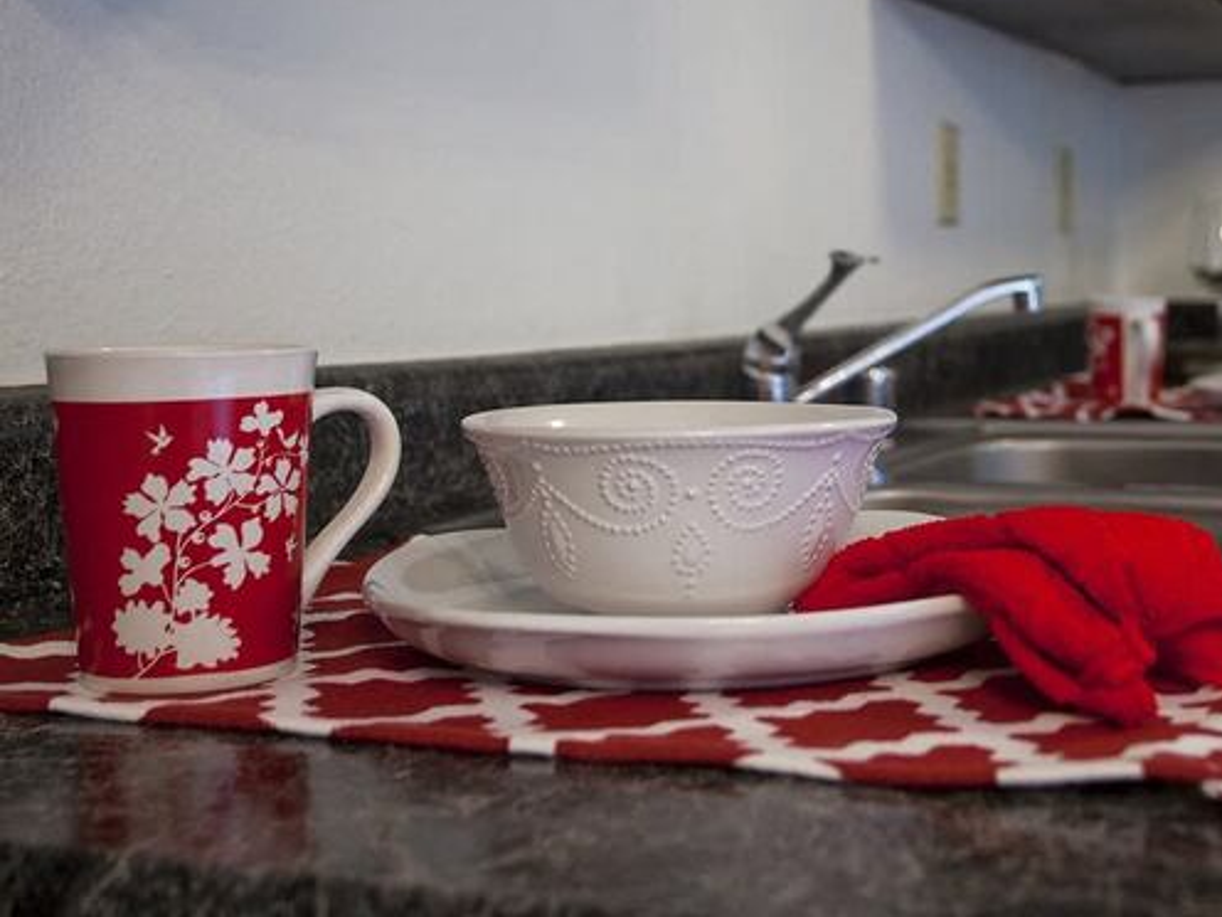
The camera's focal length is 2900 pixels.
Can you estimate how long the white plate at (644, 649) is (millimetres)? A rough figure will do. -> 225 mm
Looking at this photo, what's the depth of the white ceramic bowl at (676, 496) (millimetres)? A rough figure will do. -> 1110 mm
please estimate depth for the white plate at (644, 649)
Use millimetres. A rough figure will do. -> 1062 mm
How wide is the red and white floral mug at (198, 509) where the fingers would close on it (millimetres)? A rough figure will do. -> 112 mm
what's the real distance the white plate at (644, 649) to the white ceramic bowl at (676, 496)
Use millimetres. A rough figure will do. -> 74 mm
How far away from the viewer does the red and white floral mug at (198, 509) sit (millimetres)? A rough figure will do. -> 1093 mm
